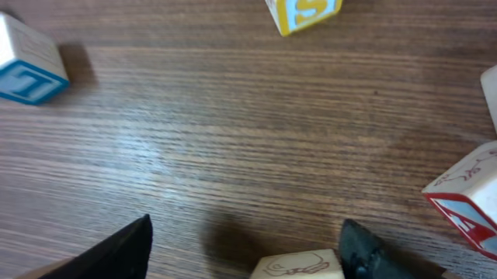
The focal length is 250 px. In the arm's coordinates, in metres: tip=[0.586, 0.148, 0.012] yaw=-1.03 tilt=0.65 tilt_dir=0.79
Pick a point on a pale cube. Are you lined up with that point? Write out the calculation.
Pale cube: pixel (314, 264)
Where the gripper would land, going straight down: (253, 224)
Offset right in the image ≈ 0.025 m
Offset up in the image ≈ -0.010 m
Image right, in the arm's axes = (cos(yaw), sin(yaw)) = (cos(-1.03), sin(-1.03)) = (0.515, -0.857)
Image up, in the arm's axes = (-sin(yaw), cos(yaw)) = (0.857, 0.515)
Move = offset right × image right + offset up × image up = 0.025 × (0.515, -0.857) + (-0.010) × (0.857, 0.515) = (0.004, -0.027) m
New position = tip + move = (0.586, 0.148) + (0.004, -0.027) = (0.590, 0.121) m
Distance to move = √(0.004² + (-0.027)²) = 0.027 m
Lined up (within 0.02 m)? 0.027 ≥ 0.02, so no
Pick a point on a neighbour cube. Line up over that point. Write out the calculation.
Neighbour cube: pixel (33, 76)
Where the gripper would land, going straight down: (253, 224)
Offset right in the image ≈ -0.118 m
Offset up in the image ≈ 0.075 m
Image right, in the arm's axes = (cos(yaw), sin(yaw)) = (cos(-1.03), sin(-1.03)) = (0.515, -0.857)
Image up, in the arm's axes = (-sin(yaw), cos(yaw)) = (0.857, 0.515)
Move = offset right × image right + offset up × image up = -0.118 × (0.515, -0.857) + 0.075 × (0.857, 0.515) = (0.004, 0.140) m
New position = tip + move = (0.586, 0.148) + (0.004, 0.140) = (0.590, 0.288) m
Distance to move = √(0.004² + 0.140²) = 0.140 m
Lined up already (within 0.02 m)? 0.140 ≥ 0.02, so no
